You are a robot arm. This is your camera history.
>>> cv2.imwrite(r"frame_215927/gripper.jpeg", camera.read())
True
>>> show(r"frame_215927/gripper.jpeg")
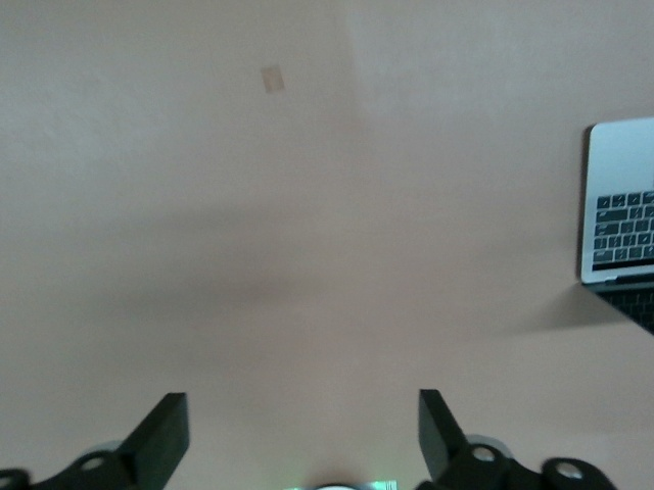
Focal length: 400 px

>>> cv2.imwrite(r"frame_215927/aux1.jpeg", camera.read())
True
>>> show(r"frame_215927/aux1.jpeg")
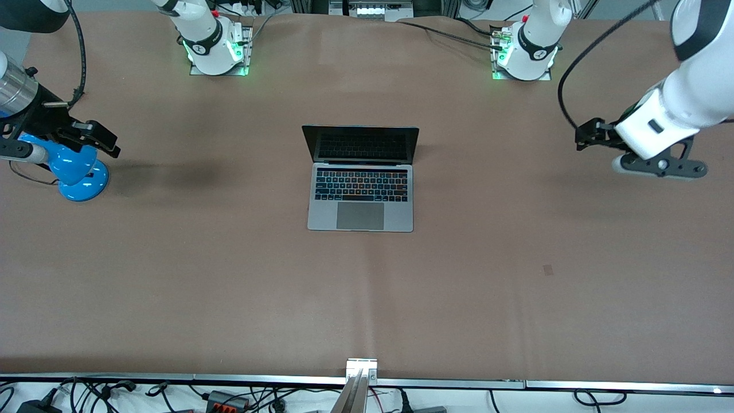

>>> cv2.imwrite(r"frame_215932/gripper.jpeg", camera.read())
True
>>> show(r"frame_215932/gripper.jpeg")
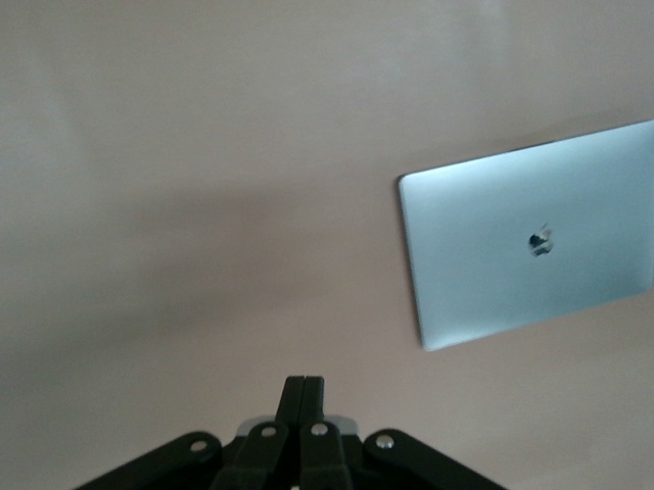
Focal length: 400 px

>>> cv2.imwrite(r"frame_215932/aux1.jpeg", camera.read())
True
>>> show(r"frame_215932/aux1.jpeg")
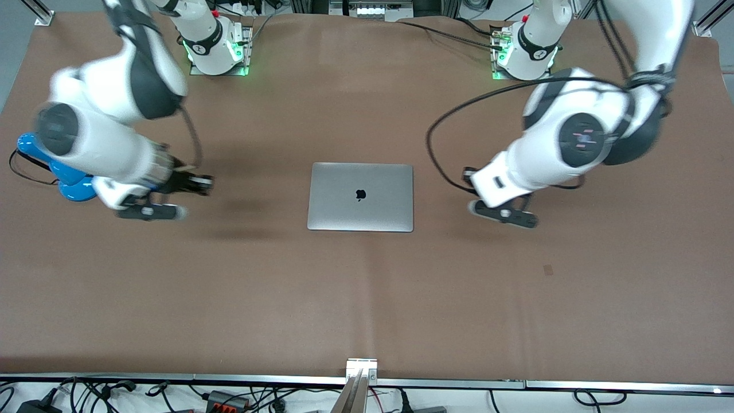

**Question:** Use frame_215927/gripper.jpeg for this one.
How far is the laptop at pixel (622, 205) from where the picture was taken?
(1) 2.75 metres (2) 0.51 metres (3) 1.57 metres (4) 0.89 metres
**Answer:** (2) 0.51 metres

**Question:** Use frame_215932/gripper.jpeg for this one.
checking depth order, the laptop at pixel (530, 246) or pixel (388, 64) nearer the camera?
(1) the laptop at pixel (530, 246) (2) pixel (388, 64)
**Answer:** (2) pixel (388, 64)

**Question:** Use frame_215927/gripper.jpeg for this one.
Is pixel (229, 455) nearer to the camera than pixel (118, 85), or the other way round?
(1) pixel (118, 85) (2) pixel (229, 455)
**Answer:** (1) pixel (118, 85)

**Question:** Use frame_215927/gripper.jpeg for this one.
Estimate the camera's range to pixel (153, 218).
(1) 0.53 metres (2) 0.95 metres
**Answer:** (1) 0.53 metres

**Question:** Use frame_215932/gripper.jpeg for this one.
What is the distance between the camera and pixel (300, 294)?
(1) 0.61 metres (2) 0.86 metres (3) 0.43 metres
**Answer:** (3) 0.43 metres

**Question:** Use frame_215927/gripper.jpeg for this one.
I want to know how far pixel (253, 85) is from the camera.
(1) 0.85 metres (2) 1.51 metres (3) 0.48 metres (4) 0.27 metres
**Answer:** (3) 0.48 metres

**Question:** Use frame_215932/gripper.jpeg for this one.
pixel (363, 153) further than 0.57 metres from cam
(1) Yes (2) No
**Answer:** (2) No

